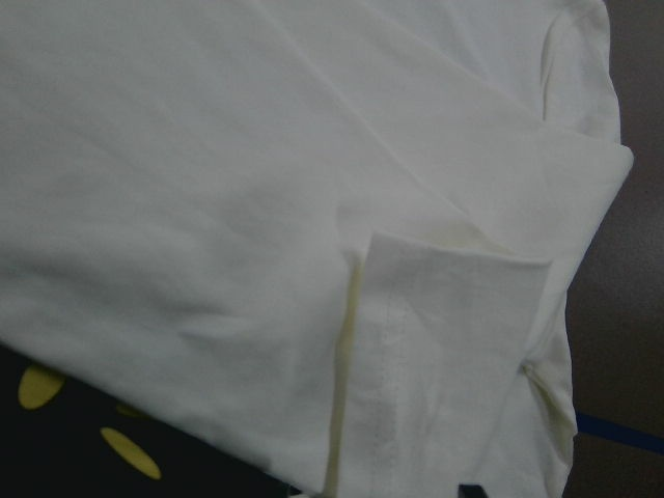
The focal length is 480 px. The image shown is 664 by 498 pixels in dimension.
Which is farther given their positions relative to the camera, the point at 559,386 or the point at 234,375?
the point at 559,386

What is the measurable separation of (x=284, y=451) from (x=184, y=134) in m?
0.109

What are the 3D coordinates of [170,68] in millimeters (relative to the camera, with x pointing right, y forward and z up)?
(-51, 151, 56)

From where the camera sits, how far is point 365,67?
0.648 ft

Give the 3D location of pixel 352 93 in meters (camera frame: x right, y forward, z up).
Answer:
(0.008, 0.192, 0.062)

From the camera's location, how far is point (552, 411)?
0.242 m

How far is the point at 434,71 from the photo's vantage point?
220 mm

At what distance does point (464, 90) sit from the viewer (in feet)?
0.756

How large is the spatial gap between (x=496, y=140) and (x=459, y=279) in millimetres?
98

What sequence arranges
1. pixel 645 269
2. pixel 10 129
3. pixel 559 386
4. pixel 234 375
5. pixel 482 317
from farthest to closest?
pixel 645 269
pixel 559 386
pixel 482 317
pixel 234 375
pixel 10 129

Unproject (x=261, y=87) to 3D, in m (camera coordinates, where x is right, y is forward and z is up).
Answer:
(-0.025, 0.169, 0.056)

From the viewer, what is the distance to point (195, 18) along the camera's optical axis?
0.158 meters

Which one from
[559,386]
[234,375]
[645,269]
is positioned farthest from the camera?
[645,269]

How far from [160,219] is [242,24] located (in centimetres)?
7.6

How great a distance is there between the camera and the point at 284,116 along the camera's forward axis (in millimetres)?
173

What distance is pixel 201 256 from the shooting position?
0.150m

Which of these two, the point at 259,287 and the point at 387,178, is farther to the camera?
the point at 387,178

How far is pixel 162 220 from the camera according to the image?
145mm

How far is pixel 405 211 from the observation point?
0.651 ft

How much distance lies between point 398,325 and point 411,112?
0.094 metres

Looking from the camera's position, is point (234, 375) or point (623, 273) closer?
point (234, 375)

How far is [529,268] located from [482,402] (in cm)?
5.5

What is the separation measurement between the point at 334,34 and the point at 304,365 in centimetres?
12.8
